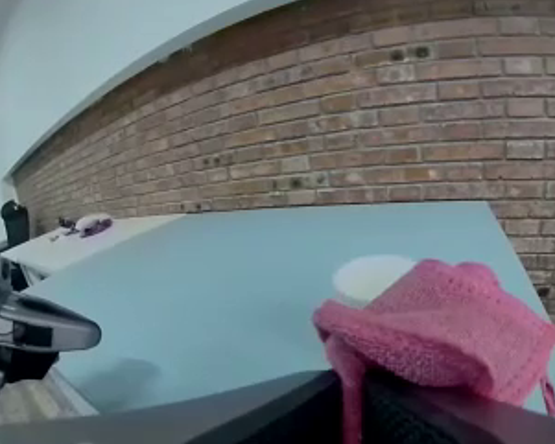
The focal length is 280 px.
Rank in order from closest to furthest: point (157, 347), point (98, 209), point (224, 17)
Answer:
point (157, 347) → point (224, 17) → point (98, 209)

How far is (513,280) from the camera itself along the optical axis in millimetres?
280

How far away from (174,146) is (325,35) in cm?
76.9

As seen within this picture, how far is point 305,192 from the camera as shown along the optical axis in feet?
3.10

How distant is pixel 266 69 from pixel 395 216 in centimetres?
64.7

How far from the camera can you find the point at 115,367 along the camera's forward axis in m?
0.32

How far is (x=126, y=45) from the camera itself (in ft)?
3.40

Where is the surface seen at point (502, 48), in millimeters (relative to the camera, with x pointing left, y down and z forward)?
(-556, -479, 509)

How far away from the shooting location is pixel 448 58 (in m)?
0.59

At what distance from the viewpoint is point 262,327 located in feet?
1.13

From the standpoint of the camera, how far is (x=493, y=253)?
1.198 feet

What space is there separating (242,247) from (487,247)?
52.2cm

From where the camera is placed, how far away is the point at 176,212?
132.9 cm

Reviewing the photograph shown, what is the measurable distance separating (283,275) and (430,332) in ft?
1.31

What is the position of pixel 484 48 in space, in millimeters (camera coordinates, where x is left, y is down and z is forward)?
(-513, -480, 536)

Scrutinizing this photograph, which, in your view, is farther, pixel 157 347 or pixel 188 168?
pixel 188 168

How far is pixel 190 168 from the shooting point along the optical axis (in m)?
1.19

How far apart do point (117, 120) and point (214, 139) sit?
2.299 ft

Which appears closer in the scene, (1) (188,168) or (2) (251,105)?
(2) (251,105)

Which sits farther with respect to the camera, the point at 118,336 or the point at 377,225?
the point at 377,225

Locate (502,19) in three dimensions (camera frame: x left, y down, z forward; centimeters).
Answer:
(-54.8, -56.1, 48.3)

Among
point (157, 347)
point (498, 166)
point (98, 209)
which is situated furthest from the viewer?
point (98, 209)

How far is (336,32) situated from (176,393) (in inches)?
36.16
